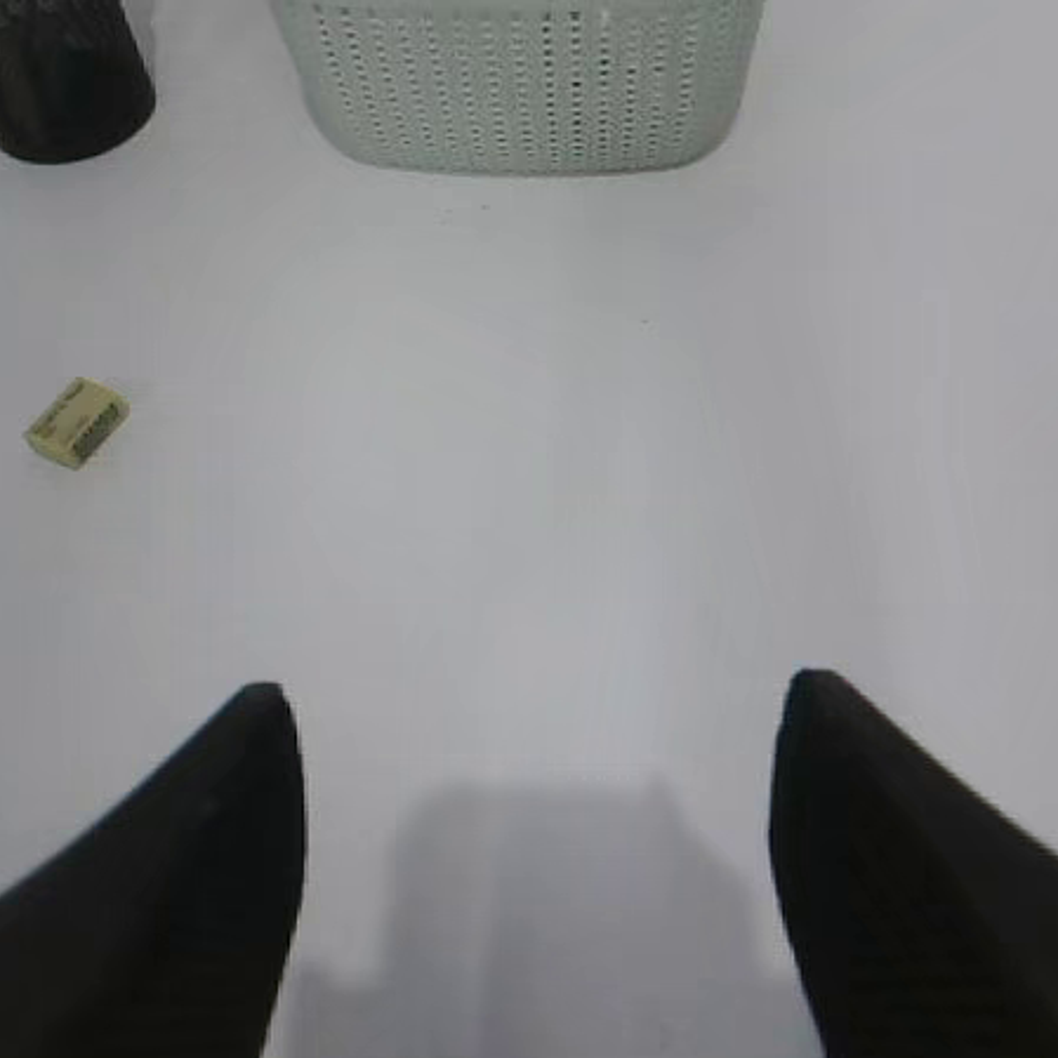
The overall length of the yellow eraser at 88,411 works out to 1.3 in.
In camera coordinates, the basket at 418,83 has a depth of 18.2 in.
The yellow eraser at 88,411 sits 16.6 in from the camera.
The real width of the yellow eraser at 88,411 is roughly 0.9 in.
